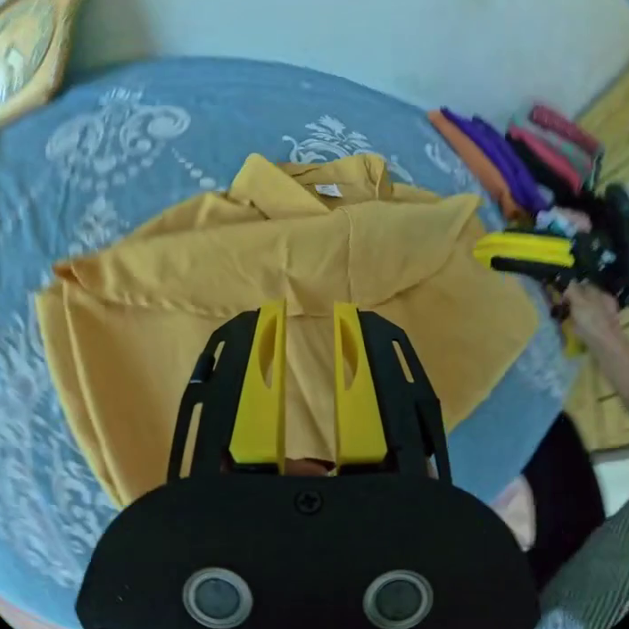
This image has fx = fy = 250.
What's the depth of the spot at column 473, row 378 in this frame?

50.4 centimetres

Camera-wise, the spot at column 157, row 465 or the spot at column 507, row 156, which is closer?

the spot at column 157, row 465

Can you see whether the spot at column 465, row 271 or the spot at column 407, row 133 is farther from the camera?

the spot at column 407, row 133

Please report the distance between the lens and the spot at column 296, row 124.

62.4 centimetres

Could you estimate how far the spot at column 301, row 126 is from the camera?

62.7 centimetres

